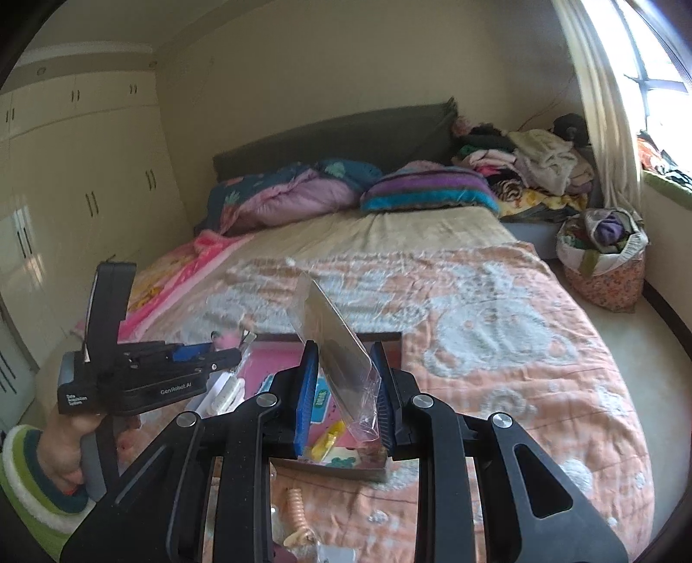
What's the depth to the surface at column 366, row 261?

Approx. 740 millimetres.

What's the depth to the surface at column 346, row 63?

Approx. 1672 millimetres.

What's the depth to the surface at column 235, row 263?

Approx. 1013 millimetres.

